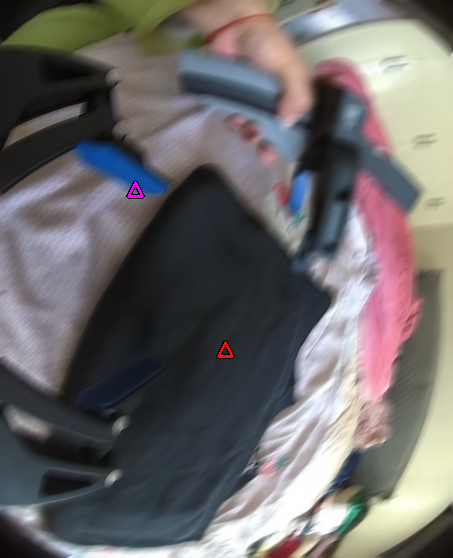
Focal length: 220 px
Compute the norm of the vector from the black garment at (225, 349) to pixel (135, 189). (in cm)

12.3

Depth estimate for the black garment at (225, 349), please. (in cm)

15.3

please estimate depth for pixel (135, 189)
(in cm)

10.1

